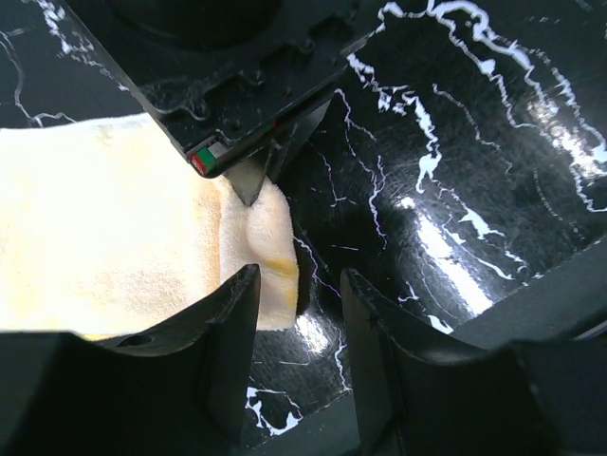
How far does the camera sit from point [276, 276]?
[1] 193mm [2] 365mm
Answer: [1] 193mm
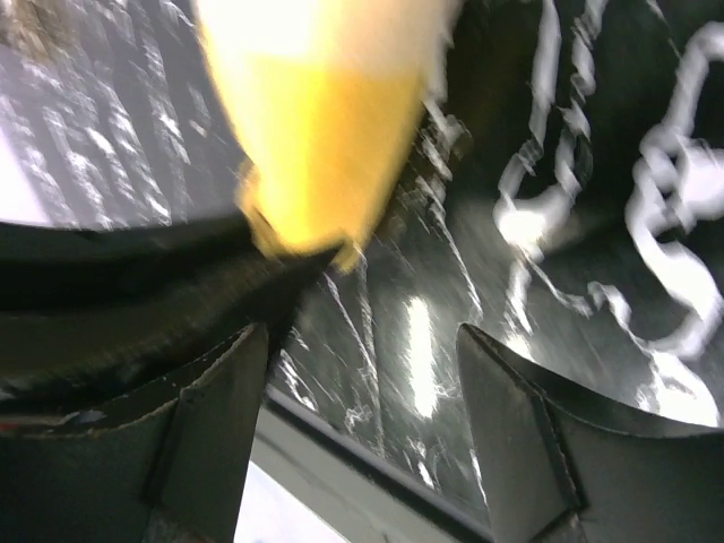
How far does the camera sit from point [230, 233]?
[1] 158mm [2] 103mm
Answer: [1] 158mm
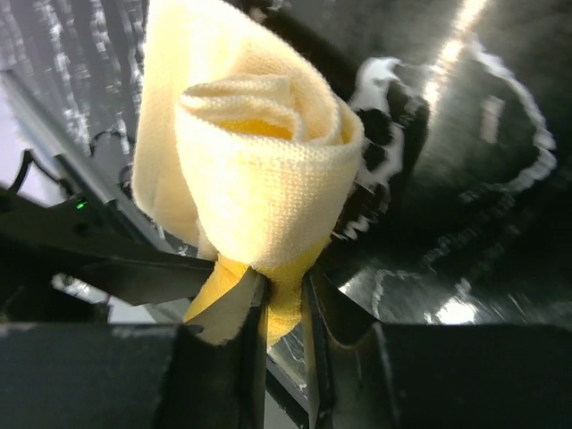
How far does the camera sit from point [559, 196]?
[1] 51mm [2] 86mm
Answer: [2] 86mm
